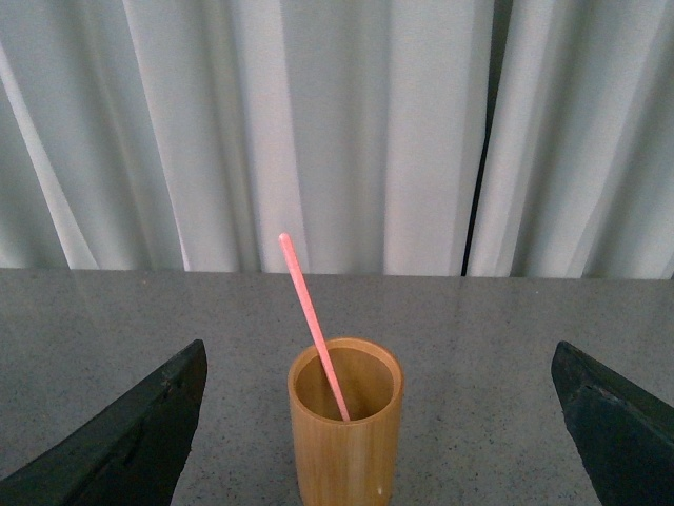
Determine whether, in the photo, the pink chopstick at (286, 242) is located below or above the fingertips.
Above.
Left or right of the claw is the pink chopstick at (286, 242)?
Left.
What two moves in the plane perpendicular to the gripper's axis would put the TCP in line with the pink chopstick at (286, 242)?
Left 0.045 m, then down 0.070 m.
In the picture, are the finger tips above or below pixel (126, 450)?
Above.
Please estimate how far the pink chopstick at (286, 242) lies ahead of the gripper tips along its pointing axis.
0.188 m.
